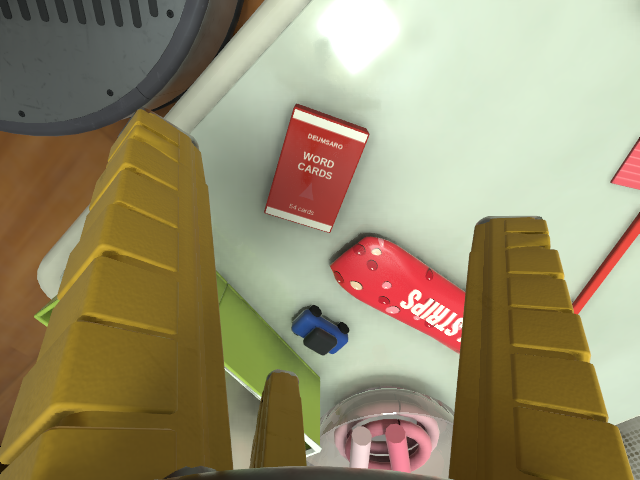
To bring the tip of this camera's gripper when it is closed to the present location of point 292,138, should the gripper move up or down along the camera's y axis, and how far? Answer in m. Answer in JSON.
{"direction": "up", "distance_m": 0.087}

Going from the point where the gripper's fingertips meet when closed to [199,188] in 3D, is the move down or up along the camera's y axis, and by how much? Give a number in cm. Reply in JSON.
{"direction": "up", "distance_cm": 2.5}

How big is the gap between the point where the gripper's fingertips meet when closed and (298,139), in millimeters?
150

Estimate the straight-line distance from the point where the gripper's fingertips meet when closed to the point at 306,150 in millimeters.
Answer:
149

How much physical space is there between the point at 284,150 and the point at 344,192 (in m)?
0.06

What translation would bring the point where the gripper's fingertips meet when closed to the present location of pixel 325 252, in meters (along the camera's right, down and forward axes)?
(0.006, 0.001, 0.193)

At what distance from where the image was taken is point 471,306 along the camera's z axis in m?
0.09

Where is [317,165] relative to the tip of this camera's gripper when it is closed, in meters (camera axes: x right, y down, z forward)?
(-0.001, -0.069, 0.131)

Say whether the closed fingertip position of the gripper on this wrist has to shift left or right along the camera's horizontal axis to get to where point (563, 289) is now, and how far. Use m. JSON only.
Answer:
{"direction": "right", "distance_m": 0.060}

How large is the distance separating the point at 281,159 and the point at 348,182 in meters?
0.06

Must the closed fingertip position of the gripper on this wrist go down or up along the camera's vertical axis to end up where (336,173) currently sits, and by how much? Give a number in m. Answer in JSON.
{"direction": "up", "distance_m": 0.063}

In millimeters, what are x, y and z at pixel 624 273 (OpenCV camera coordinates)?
(303, 33, 338)

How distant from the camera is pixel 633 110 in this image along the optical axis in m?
0.27

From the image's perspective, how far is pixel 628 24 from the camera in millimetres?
238

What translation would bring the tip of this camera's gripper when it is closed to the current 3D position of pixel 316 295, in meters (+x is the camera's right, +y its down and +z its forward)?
(-0.003, 0.047, 0.218)

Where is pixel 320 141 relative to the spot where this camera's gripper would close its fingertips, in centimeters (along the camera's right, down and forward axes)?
(0.1, -8.5, 12.2)

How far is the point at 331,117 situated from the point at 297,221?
88 millimetres

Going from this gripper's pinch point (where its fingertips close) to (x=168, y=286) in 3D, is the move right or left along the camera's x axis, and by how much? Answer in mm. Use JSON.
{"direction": "left", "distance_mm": 26}

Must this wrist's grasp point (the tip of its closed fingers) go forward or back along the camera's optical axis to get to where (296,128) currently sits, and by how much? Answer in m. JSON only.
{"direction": "forward", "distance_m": 0.118}

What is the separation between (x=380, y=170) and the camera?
0.29 m
